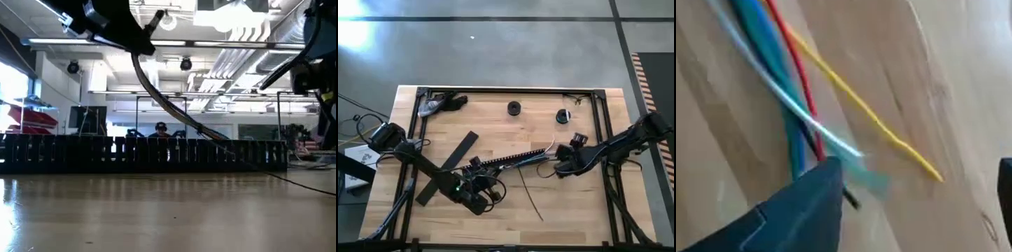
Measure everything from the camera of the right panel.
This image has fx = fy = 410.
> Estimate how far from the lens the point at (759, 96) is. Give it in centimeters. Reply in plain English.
The camera is separated from the point at (759, 96) by 13.7 cm.
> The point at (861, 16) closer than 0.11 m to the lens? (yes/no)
no
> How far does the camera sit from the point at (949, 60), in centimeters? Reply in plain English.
The estimated depth of the point at (949, 60) from the camera is 17.1 cm.
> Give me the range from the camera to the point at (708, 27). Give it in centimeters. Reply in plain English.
The point at (708, 27) sits 12.8 cm from the camera.
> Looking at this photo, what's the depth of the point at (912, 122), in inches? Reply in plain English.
The point at (912, 122) appears at a camera distance of 6.5 in.
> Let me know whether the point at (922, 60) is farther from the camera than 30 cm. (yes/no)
no
